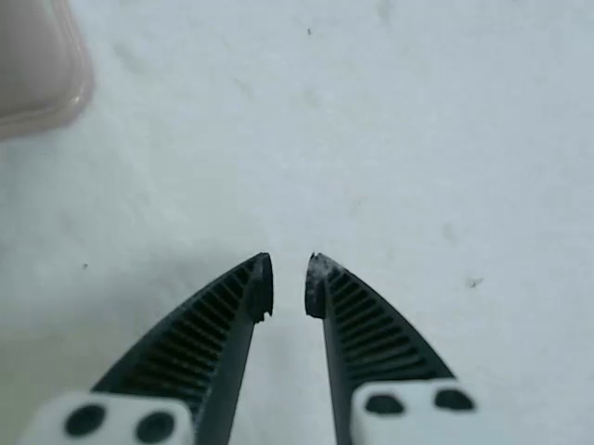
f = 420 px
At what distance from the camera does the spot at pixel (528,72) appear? 8.9 inches
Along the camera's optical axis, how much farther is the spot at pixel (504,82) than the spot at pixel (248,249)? 2.0 inches
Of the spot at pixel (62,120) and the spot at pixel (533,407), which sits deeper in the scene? the spot at pixel (533,407)
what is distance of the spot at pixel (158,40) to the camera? 6.9 inches
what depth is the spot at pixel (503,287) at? 8.0 inches
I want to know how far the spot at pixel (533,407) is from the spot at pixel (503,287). 2.2 inches
